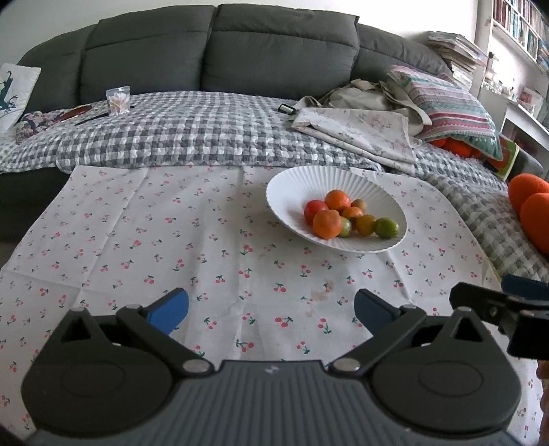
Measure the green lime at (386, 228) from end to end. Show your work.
Real size ~ 2.9 cm
Opposite edges: (386, 217), (386, 239)
Size in the image = 239 - 217 = 22 px
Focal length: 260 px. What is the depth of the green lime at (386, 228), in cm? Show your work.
Depth = focal length * real size / size in the image = 260 * 2.9 / 22 = 34.3 cm
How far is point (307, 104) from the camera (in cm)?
77.2
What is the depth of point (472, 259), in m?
0.326
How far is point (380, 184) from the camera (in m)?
0.482
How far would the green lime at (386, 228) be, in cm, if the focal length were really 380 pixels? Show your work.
Depth = focal length * real size / size in the image = 380 * 2.9 / 22 = 50.1 cm
